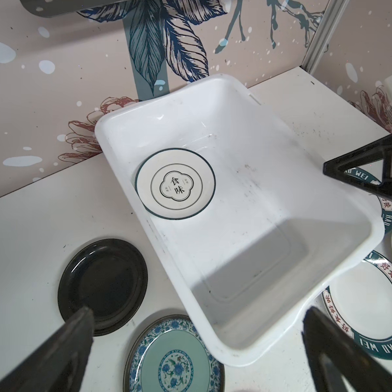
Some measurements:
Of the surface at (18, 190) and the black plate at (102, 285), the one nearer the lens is the black plate at (102, 285).
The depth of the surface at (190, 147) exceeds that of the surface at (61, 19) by 208 mm.
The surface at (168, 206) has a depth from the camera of 473 mm.
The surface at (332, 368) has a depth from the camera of 80 mm.
